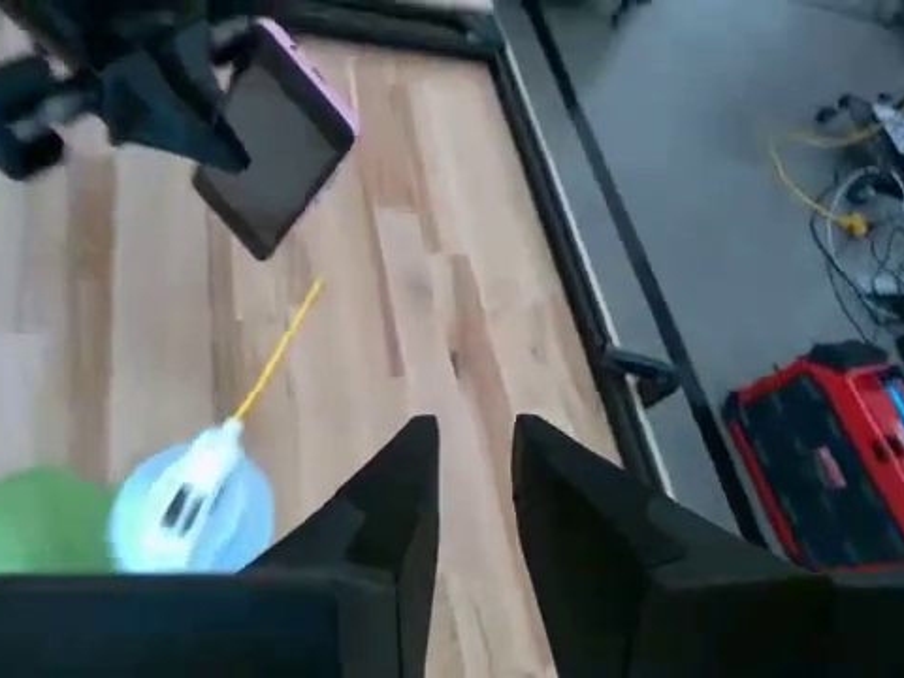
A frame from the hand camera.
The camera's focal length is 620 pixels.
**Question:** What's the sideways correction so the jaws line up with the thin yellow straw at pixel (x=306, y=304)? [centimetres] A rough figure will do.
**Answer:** left by 11 cm

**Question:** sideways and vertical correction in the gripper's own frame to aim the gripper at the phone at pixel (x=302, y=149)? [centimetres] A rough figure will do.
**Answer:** left by 8 cm; up by 4 cm

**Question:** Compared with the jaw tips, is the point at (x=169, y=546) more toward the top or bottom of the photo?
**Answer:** bottom

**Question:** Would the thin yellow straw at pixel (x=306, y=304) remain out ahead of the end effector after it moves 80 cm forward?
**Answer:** no

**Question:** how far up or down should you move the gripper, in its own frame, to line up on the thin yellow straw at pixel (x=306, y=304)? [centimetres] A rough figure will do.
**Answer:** down by 10 cm

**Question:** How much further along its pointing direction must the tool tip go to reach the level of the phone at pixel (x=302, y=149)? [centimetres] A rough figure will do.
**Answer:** 27 cm

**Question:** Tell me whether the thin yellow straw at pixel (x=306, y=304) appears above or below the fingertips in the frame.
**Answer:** above

